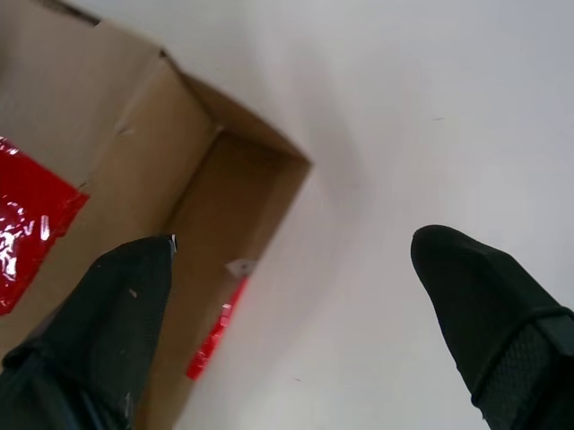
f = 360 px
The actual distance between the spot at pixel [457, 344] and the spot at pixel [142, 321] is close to 6.8 cm.
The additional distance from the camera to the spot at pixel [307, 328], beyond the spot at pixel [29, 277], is 4.8 cm.
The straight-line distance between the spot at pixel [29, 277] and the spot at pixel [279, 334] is 9.5 cm.
